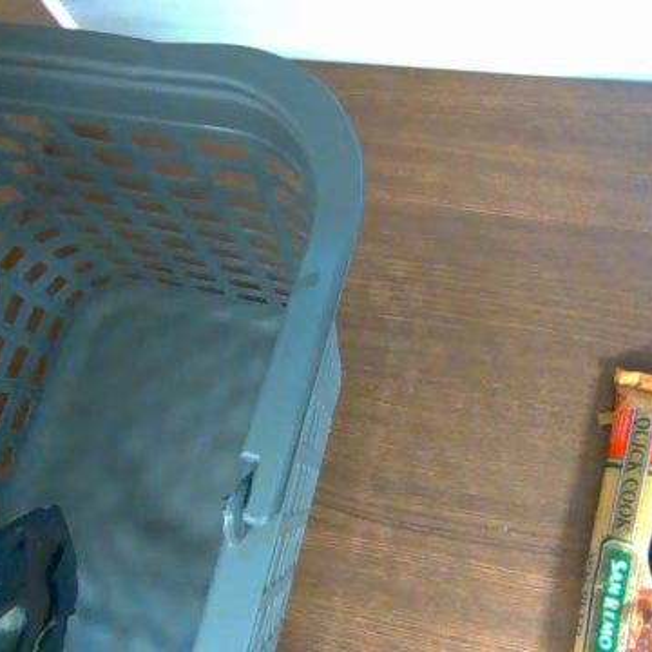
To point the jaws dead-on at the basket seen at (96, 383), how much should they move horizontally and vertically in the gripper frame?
The alignment correction needed for the basket seen at (96, 383) in the gripper's own frame is 8.6 inches to the left and 7.0 inches down.
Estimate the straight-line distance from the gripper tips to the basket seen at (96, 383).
The gap from the gripper tips to the basket is around 17.2 inches.
